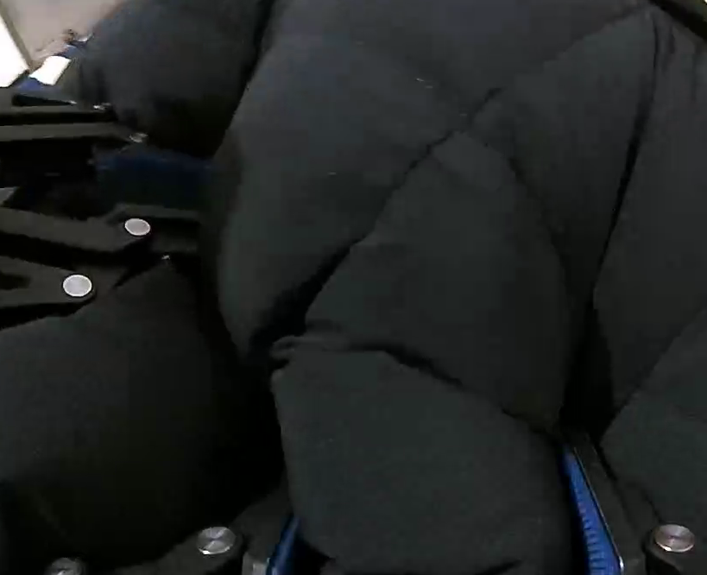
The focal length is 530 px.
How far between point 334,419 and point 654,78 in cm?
10.2

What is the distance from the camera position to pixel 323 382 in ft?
0.294

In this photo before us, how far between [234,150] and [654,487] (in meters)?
0.113

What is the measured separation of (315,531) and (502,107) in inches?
3.51

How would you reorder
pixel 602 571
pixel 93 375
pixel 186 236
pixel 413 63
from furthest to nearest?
pixel 186 236
pixel 413 63
pixel 93 375
pixel 602 571

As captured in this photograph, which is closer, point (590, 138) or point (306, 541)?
point (306, 541)

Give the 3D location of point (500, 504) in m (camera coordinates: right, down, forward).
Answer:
(0.022, 0.034, 0.075)

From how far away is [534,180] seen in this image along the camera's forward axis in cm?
10.2

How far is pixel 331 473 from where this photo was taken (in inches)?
3.19

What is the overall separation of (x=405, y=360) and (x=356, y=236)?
0.025 meters

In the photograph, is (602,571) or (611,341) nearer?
(602,571)

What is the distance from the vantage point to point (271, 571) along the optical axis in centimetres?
7.1

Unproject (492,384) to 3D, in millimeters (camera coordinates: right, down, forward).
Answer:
(24, 17, 90)

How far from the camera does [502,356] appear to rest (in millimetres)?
91

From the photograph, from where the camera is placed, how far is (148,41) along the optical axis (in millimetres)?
164

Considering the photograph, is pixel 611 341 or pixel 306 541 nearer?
pixel 306 541

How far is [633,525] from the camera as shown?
7.2 centimetres

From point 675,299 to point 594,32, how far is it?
65mm

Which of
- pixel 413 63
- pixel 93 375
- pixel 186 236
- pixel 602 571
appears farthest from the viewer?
pixel 186 236

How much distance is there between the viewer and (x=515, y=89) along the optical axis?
0.345ft

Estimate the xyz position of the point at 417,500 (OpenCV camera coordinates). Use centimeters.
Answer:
(0.9, 3.2, 7.6)

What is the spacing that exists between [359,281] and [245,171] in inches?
1.45

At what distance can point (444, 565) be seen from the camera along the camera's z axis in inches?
2.73
